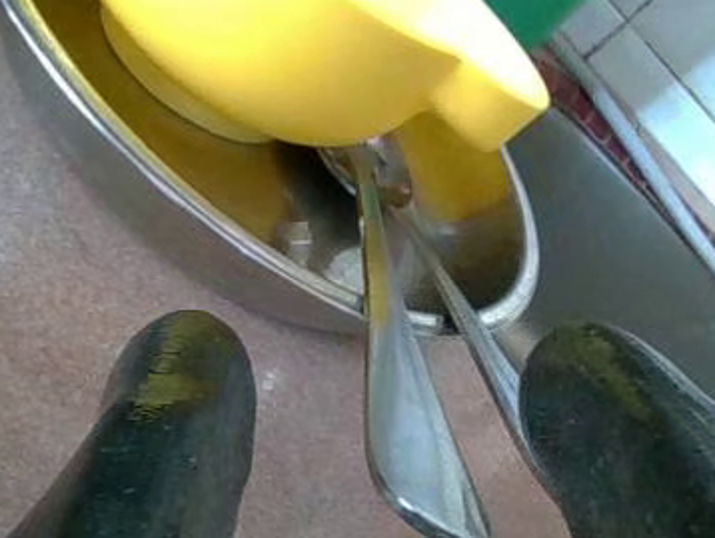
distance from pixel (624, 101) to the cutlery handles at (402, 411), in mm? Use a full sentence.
The actual distance between pixel (624, 101) and the cutlery handles at (402, 411) is close to 496 millimetres.

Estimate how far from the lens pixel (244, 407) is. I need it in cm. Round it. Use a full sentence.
The distance from the camera to pixel (244, 407) is 10 centimetres.

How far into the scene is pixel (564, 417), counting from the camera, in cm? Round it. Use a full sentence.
From the lens, pixel (564, 417) is about 9 centimetres away.

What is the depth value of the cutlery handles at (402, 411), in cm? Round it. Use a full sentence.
The cutlery handles at (402, 411) lies at roughly 13 centimetres from the camera.

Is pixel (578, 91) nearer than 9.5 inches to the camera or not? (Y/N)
N

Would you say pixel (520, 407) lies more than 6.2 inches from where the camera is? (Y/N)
N

